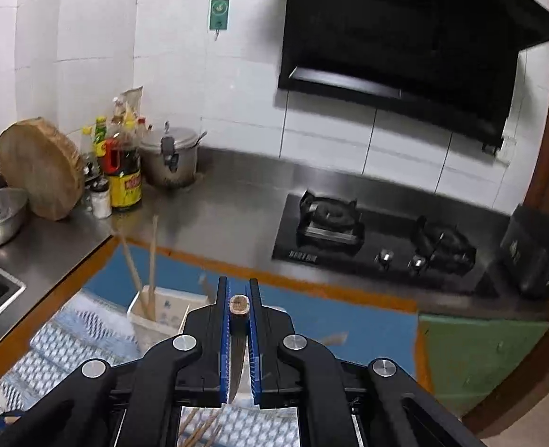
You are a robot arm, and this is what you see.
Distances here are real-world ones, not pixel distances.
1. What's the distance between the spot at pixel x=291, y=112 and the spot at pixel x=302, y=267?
0.584 m
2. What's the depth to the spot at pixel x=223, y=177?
1.146 m
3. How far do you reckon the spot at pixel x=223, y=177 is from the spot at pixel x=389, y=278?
0.736 m
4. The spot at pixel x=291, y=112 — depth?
1.013 m
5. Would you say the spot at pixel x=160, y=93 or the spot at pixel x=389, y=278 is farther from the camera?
The spot at pixel x=160, y=93
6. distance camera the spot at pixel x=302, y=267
0.731 m
